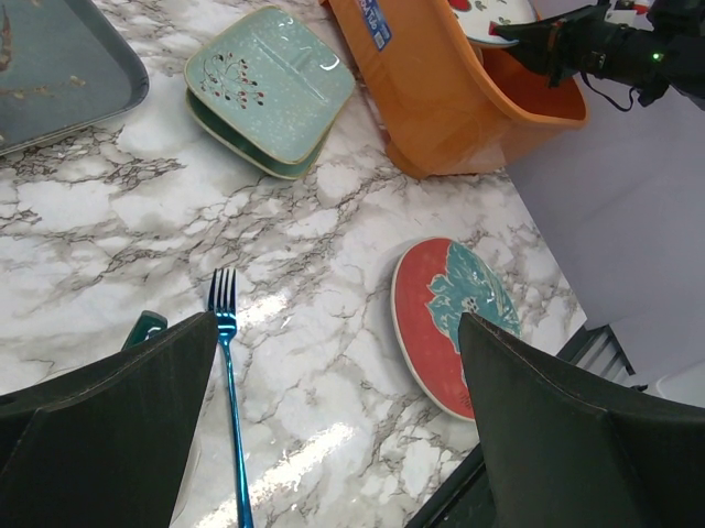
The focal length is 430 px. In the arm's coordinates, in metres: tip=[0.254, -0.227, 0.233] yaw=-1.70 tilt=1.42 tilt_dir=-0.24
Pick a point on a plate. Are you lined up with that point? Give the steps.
Plate: at (442, 281)
Where the gripper would land, going straight down: (172, 417)
Offset right in the picture: about 0.272 m
Offset up in the picture: about 0.183 m
Picture right, in the arm's axes = (cos(yaw), sin(yaw)) = (cos(-1.70), sin(-1.70)) = (-0.129, -0.992)
Picture up, in the arm's axes = (-sin(yaw), cos(yaw)) = (0.992, -0.129)
Move = offset right * picture right + offset up * picture up = 0.272 * (-0.129, -0.992) + 0.183 * (0.992, -0.129) = (0.146, -0.293) m
New position = tip + move = (0.254, -0.227) + (0.146, -0.293) = (0.400, -0.520) m
Length of the move = sqrt(0.146^2 + (-0.293)^2) = 0.327 m
Lined up (within 0.02 m)? 0.327 >= 0.02, so no
